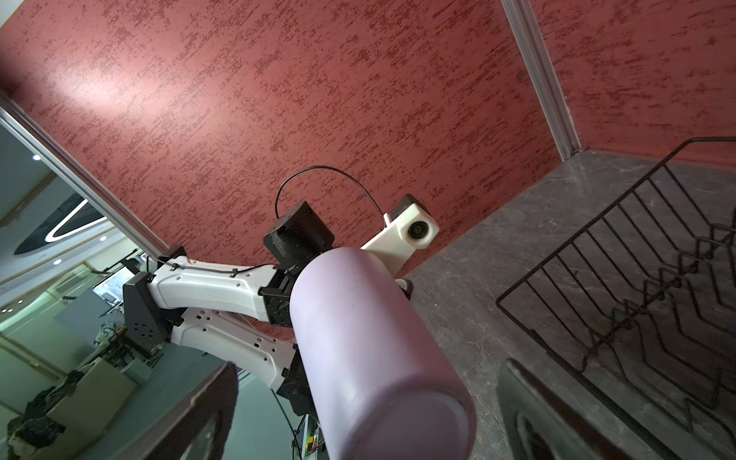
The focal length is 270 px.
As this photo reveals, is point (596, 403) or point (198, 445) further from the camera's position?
point (596, 403)

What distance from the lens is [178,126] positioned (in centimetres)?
61.3

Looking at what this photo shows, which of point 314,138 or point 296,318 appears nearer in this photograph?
point 296,318

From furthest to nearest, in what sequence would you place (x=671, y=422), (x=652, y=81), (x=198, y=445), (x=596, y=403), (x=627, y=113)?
(x=627, y=113) → (x=652, y=81) → (x=596, y=403) → (x=671, y=422) → (x=198, y=445)

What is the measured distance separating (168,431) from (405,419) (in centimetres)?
7.6

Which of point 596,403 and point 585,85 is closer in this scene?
point 596,403

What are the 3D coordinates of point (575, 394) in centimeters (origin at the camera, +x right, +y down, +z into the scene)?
(25.3, 18.8, 33.5)

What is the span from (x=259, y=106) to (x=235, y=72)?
0.079 meters

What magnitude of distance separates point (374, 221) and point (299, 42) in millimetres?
435

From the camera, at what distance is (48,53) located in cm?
54.3

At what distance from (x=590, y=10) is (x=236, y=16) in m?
0.686

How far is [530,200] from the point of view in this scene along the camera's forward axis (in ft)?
2.110

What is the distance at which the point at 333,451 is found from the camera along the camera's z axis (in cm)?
10.6

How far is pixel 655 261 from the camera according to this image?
0.390m

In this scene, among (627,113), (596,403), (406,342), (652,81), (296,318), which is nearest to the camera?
(406,342)

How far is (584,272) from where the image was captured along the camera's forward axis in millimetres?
442

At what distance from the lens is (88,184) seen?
61.3cm

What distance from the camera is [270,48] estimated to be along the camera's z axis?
1.903 feet

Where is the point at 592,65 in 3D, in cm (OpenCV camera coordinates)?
(45.1, -31.1, 53.7)

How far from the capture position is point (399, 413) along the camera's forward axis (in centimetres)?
10.2

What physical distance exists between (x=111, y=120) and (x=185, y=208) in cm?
23.2

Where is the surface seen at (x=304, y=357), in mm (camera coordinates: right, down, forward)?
(-36, 68, 154)

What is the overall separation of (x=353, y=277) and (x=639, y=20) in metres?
0.611
